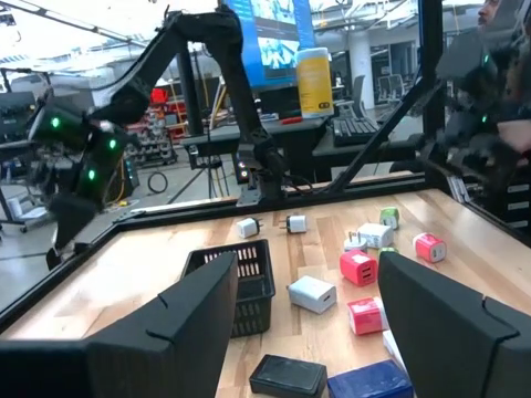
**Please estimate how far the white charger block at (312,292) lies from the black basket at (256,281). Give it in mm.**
Close to 91 millimetres.

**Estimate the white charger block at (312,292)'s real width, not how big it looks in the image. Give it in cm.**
Best guess: 3.7 centimetres.

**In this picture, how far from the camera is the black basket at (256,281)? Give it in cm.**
About 48.0 centimetres from the camera.

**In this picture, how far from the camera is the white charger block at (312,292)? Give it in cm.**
Around 42.1 centimetres.

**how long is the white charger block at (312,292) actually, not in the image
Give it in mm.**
close to 59 millimetres

